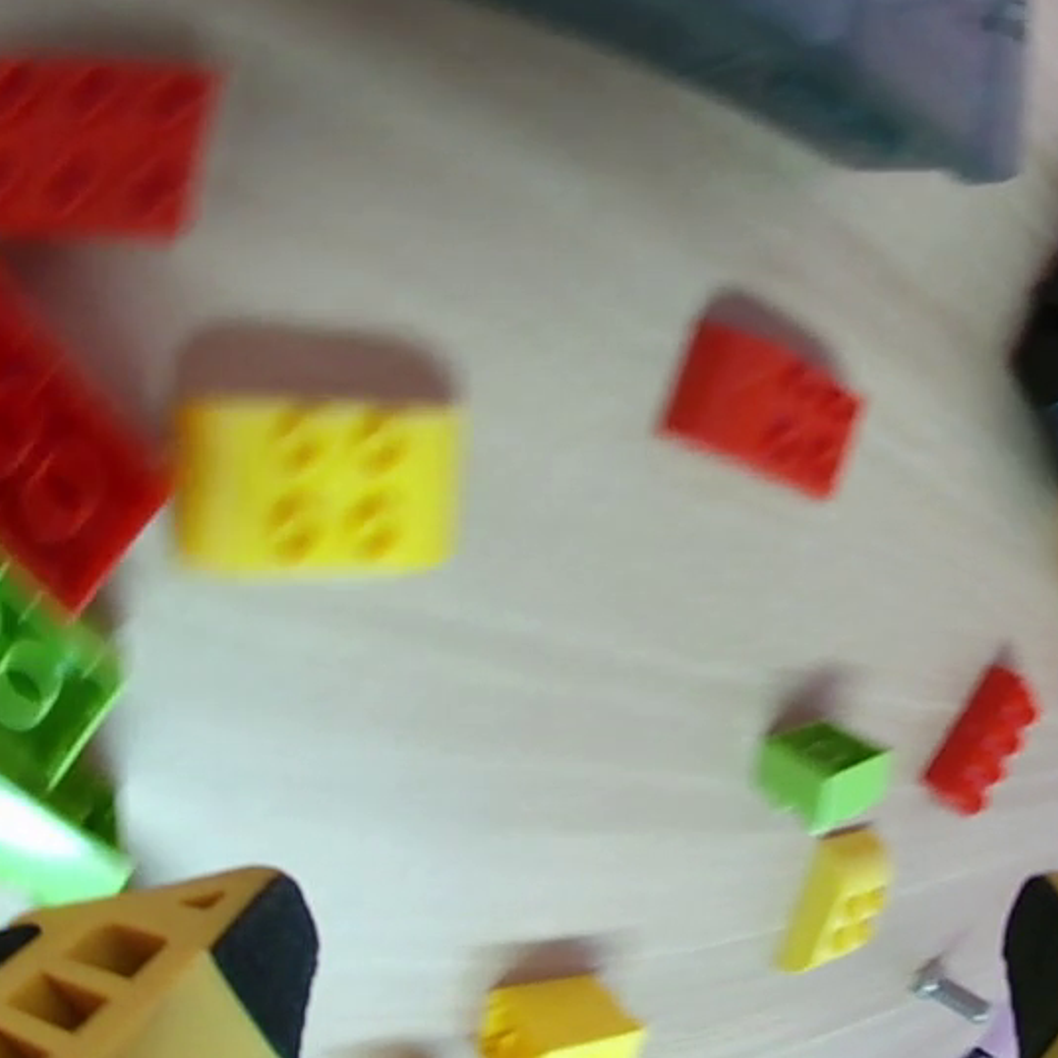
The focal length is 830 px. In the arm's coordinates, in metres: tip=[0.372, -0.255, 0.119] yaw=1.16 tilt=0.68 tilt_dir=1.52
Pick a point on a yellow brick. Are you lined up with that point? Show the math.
Yellow brick: pixel (299, 488)
Where the gripper would land if lowered vertically: (360, 640)
Gap right in the image ≈ -0.014 m
Gap up in the image ≈ 0.040 m
Image right, in the arm's axes = (cos(yaw), sin(yaw)) = (cos(1.16), sin(1.16)) = (0.399, 0.917)
Image up, in the arm's axes = (-sin(yaw), cos(yaw)) = (-0.917, 0.399)
Move = gap right · image right + gap up · image up = -0.014 · (0.399, 0.917) + 0.040 · (-0.917, 0.399) = (-0.042, 0.003) m
Goal = tip + move = (0.372, -0.255) + (-0.042, 0.003) = (0.330, -0.252) m
Distance to move = √((-0.042)² + 0.003²) = 0.042 m
Lined up (within 0.02 m)? 0.042 ≥ 0.02, so no
